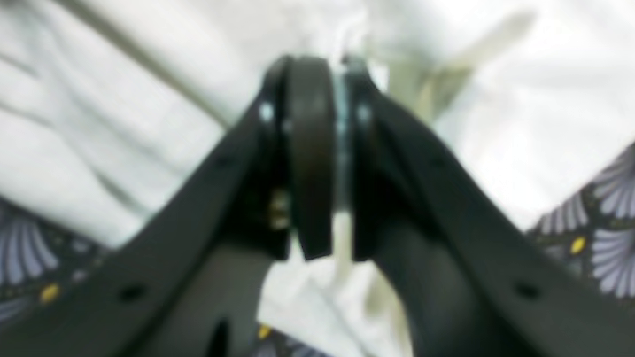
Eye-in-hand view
Input: Does point column 11, row 313 lie farther from the camera than point column 369, row 123? Answer in JSON.
Output: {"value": true}
Input: Guess how far point column 65, row 209 is from the lens. I need it in m. Answer in JSON.
Output: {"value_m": 0.131}
Input: Need the closer of point column 194, row 86 and point column 623, row 217 to the camera. Answer in JSON.
Output: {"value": "point column 194, row 86"}
Input: How much distance lies between point column 65, row 209 and point column 194, row 86, point to point? I need it in m. Answer in JSON.
Output: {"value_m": 0.049}
Input: Compute the depth of point column 82, row 218 in camera coordinates. I need it in m. Answer in JSON.
Output: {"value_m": 0.132}
Input: Depth to point column 632, row 281, please. I need it in m. Answer in JSON.
Output: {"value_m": 0.168}
